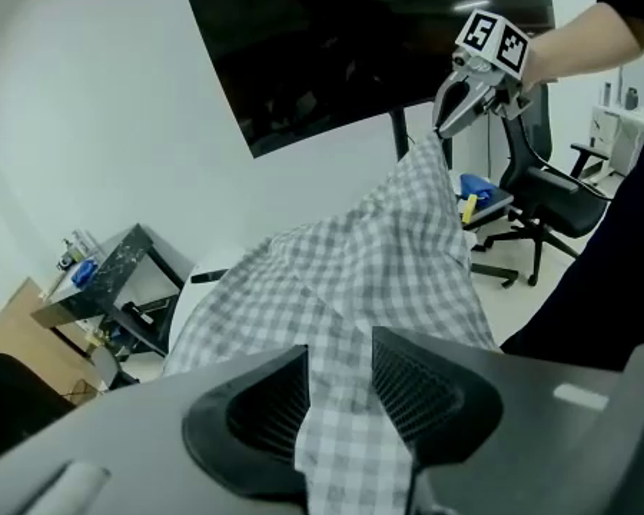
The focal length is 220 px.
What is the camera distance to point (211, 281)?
102.2 centimetres

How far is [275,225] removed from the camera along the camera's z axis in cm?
114.9

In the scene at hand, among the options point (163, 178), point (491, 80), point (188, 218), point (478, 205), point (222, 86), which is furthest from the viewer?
point (188, 218)

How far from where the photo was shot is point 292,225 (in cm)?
116.3

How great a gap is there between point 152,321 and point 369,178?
149.2cm

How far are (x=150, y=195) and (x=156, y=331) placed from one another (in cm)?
75.4

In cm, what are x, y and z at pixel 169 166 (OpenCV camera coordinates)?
(-73.4, -40.8, 86.2)

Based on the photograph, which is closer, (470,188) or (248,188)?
(470,188)

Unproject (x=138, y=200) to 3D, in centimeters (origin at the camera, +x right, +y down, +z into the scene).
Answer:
(-98.0, -26.7, 93.8)

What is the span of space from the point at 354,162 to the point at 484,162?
0.891 meters

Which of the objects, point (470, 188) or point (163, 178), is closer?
point (470, 188)

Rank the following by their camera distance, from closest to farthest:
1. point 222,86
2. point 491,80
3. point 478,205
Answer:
point 491,80, point 222,86, point 478,205

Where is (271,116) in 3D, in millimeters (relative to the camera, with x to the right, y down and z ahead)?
(-127, -332, 445)

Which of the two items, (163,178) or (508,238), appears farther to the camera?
(508,238)

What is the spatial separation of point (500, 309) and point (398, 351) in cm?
125.3

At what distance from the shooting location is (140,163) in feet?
2.702

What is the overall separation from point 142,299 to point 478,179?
214.9 centimetres

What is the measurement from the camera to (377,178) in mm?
1045

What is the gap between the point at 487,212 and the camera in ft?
2.077

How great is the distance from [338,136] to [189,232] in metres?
0.938

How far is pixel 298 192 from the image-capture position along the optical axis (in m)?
1.044

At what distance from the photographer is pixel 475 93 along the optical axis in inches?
8.01

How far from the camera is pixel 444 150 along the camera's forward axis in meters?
0.718
